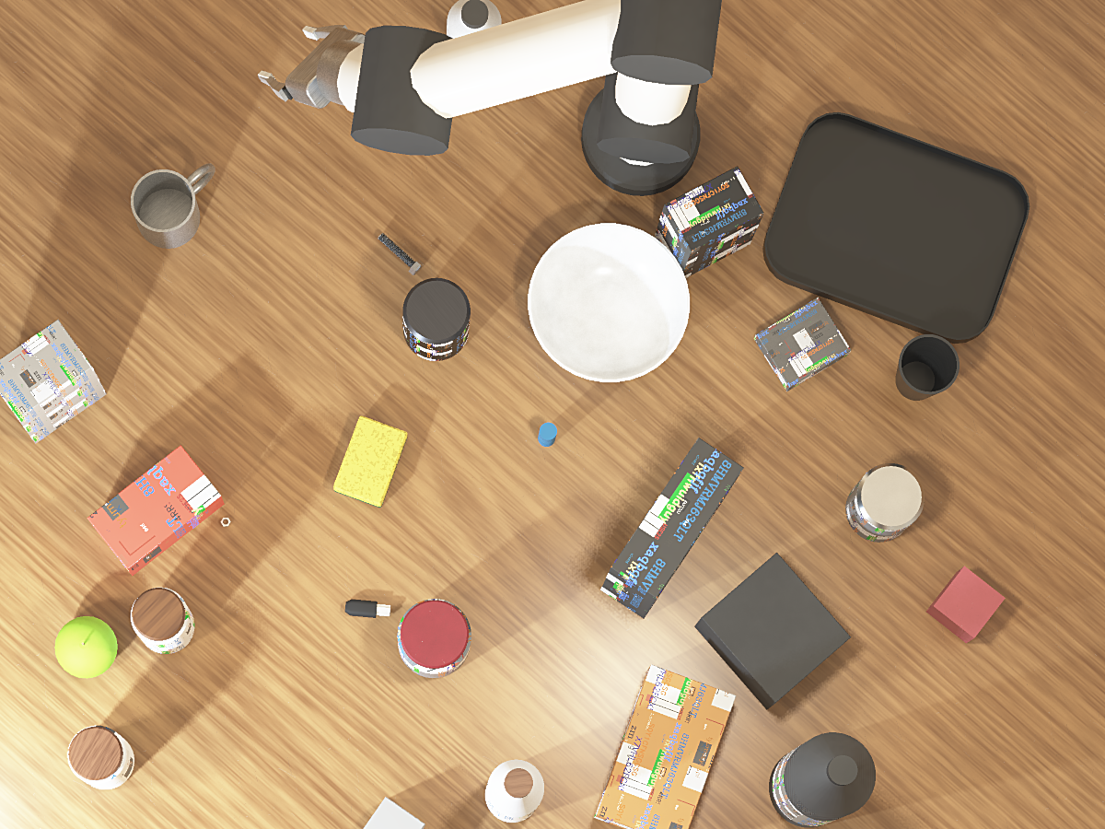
Estimate depth: the sponge at x=370, y=461.
Roughly 3.79 m.
How far does the camera sit from the box at x=156, y=510?
Roughly 3.73 m.
The surface at x=122, y=548 is how far from the camera?
Roughly 3.72 m.
dist the surface at x=143, y=286 to the box at x=156, y=510?
Roughly 0.27 m.
